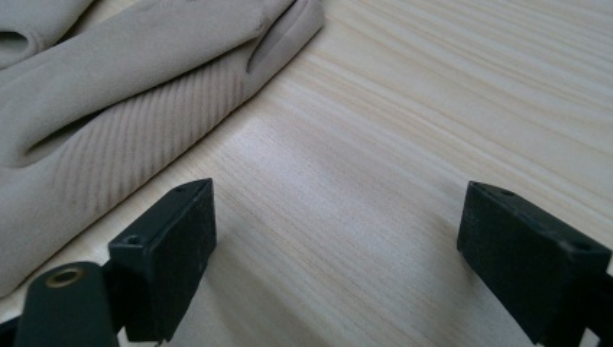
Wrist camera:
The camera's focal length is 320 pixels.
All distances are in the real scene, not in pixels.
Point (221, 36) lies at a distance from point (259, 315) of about 10 centimeters.
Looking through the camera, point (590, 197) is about 11 centimeters away.
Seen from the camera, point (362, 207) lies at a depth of 11 centimeters.
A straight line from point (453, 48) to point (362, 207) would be 10 centimeters long.
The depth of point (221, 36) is 13 centimeters.
